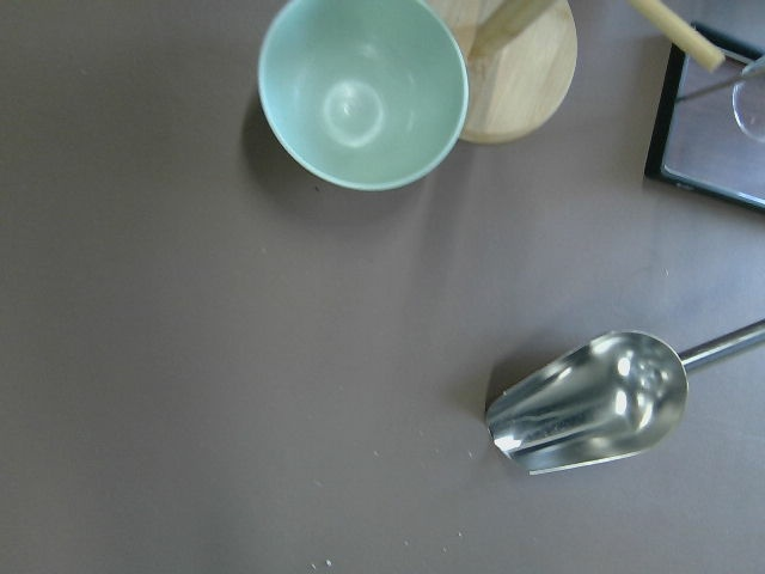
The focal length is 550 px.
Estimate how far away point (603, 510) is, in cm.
45.7
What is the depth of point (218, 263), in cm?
38.2
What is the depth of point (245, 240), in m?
0.386
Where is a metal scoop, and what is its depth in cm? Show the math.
Location: (606, 400)
Opposite edges: (605, 335), (659, 439)
Size in pixels = √((659 - 605)² + (439 - 335)²) = 117 px
Physical size ≈ 9.2 cm
Distance = focal length · physical size / size in pixels = 550 · 9.2 / 117 = 43.2 cm
